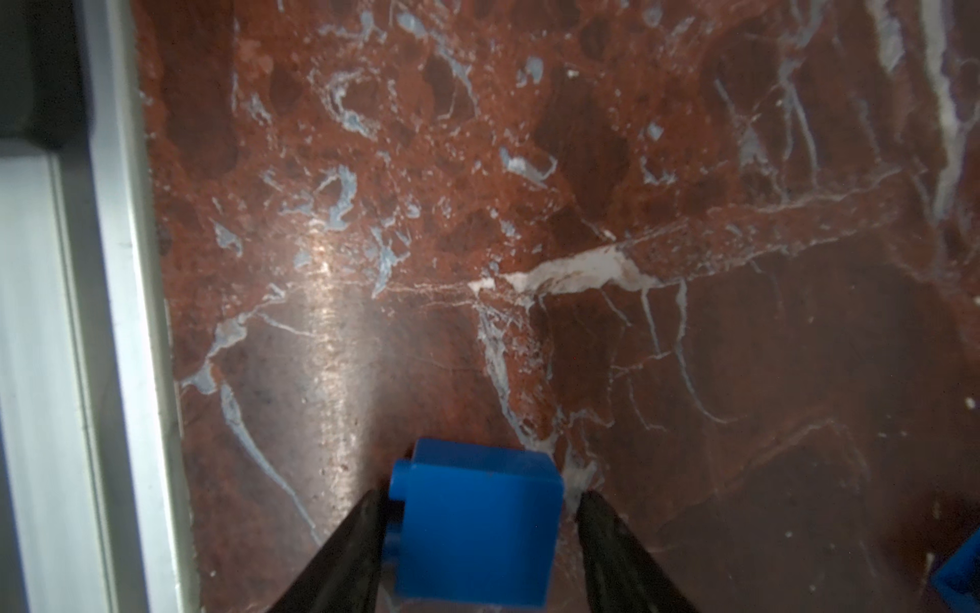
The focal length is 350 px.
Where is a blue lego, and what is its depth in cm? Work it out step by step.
Location: (471, 543)
Opposite edges: (403, 516), (556, 535)
Size in the image = √((556 - 403)² + (535 - 516)²) = 154 px
Real size ≈ 3.8 cm
Distance = focal length · real size / size in the image = 350 · 3.8 / 154 = 8.6 cm
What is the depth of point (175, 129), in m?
0.090
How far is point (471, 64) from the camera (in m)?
0.094
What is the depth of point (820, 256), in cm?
10.5
